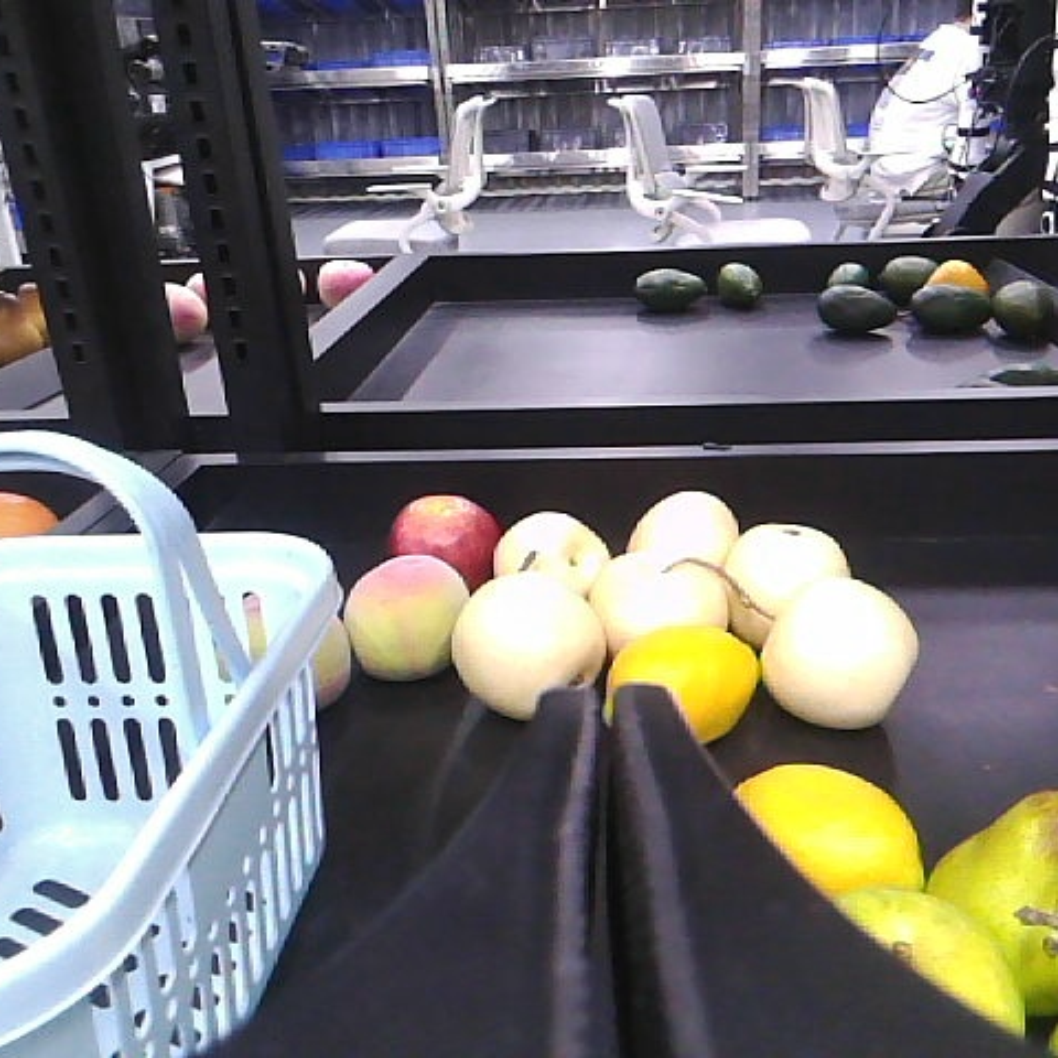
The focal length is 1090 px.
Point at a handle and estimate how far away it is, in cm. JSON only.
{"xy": [20, 450], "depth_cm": 32.5}
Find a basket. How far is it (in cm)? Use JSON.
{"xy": [109, 803], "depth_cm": 53.5}
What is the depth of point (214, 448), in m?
0.946
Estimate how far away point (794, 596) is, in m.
0.628
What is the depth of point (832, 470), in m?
0.798
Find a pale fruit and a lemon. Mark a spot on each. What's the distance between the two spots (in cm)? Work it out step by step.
Pale fruit: pixel (845, 644), depth ≈ 56.6 cm
Lemon: pixel (706, 666), depth ≈ 56.8 cm
Difference in the image plane ≈ 7.3 cm
Depth difference = 56.8 - 56.6 = 0.2 cm
Straight-line distance = sqrt(difference in the image plane^2 + depth difference^2) = sqrt(7.3^2 + 0.2^2) = 7.3 cm
